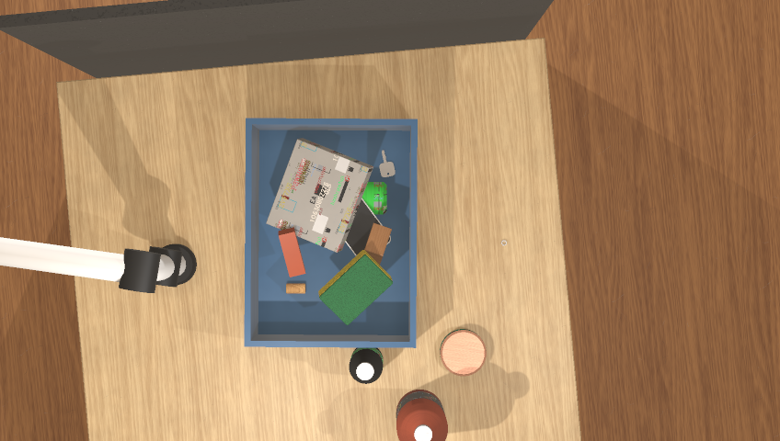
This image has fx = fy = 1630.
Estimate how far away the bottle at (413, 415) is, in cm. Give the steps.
Physical span ≈ 8.2 cm
Opposite edges: (396, 415), (444, 415)
Span in pixels = 444 − 396 = 48 px
Depth = focal length × physical span / span in pixels = 1630 × 8.2 / 48 = 278.5 cm
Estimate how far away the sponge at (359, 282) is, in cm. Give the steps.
Physical span ≈ 11.5 cm
Opposite edges: (331, 309), (379, 265)
Span in pixels = √((379 − 331)² + (309 − 265)²) = 65 px
Depth = focal length × physical span / span in pixels = 1630 × 11.5 / 65 = 288.4 cm
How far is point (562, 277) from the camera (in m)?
3.02
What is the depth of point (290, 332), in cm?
301.2
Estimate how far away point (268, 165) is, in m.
3.01
